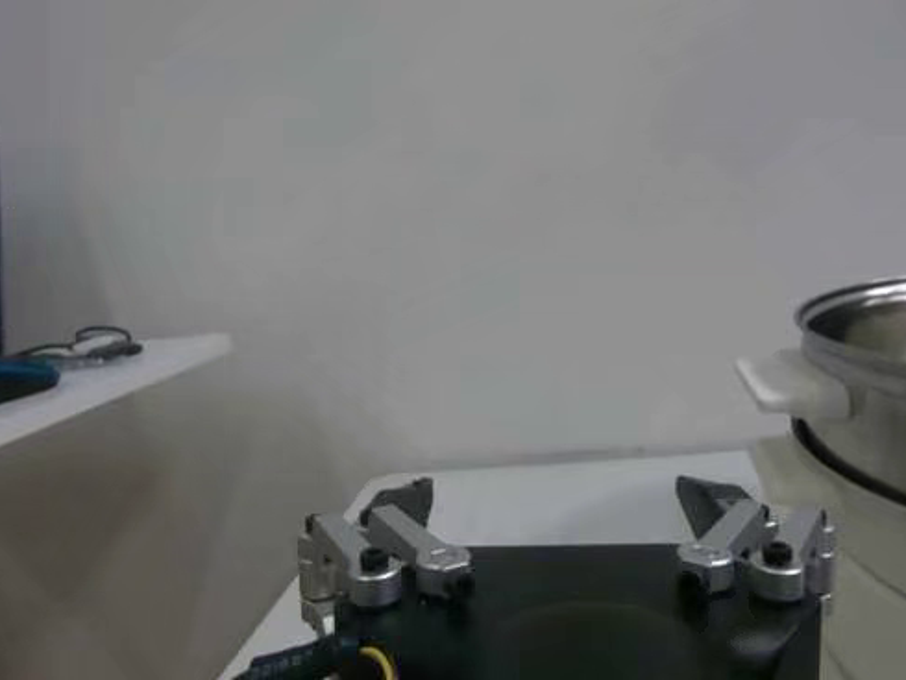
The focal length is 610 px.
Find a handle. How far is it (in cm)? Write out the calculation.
Pixel: (792, 388)
Edge pixels: (746, 384), (844, 384)
Apparent size = 844 - 746 = 98 px
Physical size ≈ 5.2 cm
Depth = focal length × physical size / apparent size = 610 × 5.2 / 98 = 32.4 cm
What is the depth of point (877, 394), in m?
0.291
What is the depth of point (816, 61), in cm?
62.0
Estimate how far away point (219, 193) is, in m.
0.728
